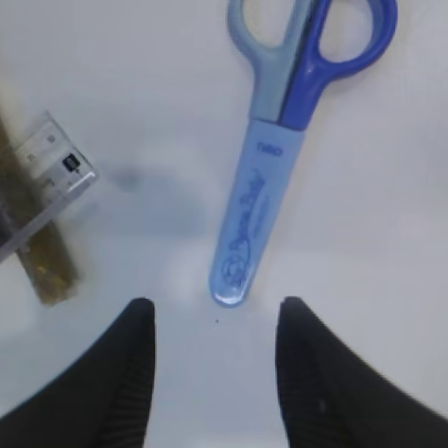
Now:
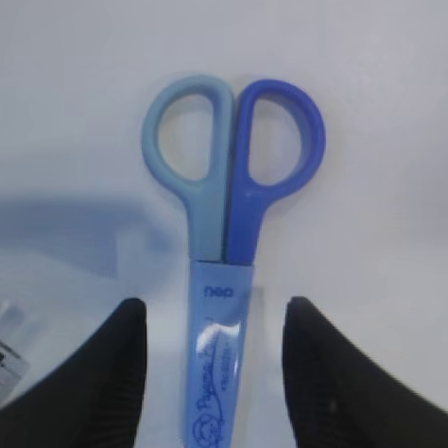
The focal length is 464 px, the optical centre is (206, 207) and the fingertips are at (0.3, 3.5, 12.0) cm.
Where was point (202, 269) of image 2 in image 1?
[259, 127]
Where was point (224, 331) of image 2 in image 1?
[267, 185]
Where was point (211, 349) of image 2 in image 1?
[252, 198]
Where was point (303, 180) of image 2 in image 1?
[368, 61]
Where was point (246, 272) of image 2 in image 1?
[297, 137]
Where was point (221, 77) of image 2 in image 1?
out of view
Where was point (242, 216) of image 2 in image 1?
[303, 85]
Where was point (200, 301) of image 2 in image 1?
[251, 154]
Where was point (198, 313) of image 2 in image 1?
[247, 164]
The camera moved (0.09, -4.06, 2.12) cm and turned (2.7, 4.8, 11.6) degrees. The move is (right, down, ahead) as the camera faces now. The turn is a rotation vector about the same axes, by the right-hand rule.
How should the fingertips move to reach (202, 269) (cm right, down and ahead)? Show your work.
Match in image 1: (259, 127)
Lens distortion: small
Corrected for the turn = (259, 127) rotated by (-2.7, -4.8, -11.6) degrees = (205, 145)
Shift in y = 145 − 269 = -124 px
Pixels from centre = 145 − 207 = -62 px
Depth = (focal length × move down − pixels from centre × move ahead) ÷ shift = (464 × (-4.06) − (-62) × 2.12) ÷ (-124) = (-1883.84 − (-131.44)) ÷ (-124) = -1752.4 ÷ (-124) = 14.1 cm
Right of the camera = (x − centre x) × depth ÷ focal length = (202 − 206) × 14.1 ÷ 464 = -0.1 cm
Down from the camera = (y − centre y) × depth ÷ focal length = (269 − 207) × 14.1 ÷ 464 = 1.9 cm
Offset = (right, down, depth) − fingertips = (-0.1, 1.9, 14.1) − (0.3, 3.5, 12.0) = (-0.4, -1.6, 2.1) cm
Would the fingertips close on that exact spot? no
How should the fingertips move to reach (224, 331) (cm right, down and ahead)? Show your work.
Match in image 1: (267, 185)
Lens distortion: small
Corrected for the turn = (267, 185) rotated by (-2.7, -4.8, -11.6) degrees = (225, 199)
Shift in y = 199 − 331 = -132 px
Pixels from centre = 199 − 207 = -8 px
Depth = (focal length × move down − pixels from centre × move ahead) ÷ shift = (464 × (-4.06) − (-8) × 2.12) ÷ (-132) = (-1883.84 − (-16.96)) ÷ (-132) = -1866.88 ÷ (-132) = 14.1 cm
Right of the camera = (x − centre x) × depth ÷ focal length = (224 − 206) × 14.1 ÷ 464 = 0.5 cm
Down from the camera = (y − centre y) × depth ÷ focal length = (331 − 207) × 14.1 ÷ 464 = 3.8 cm
Offset = (right, down, depth) − fingertips = (0.5, 3.8, 14.1) − (0.3, 3.5, 12.0) = (0.2, 0.3, 2.1) cm
Would the fingertips close on that exact spot? no
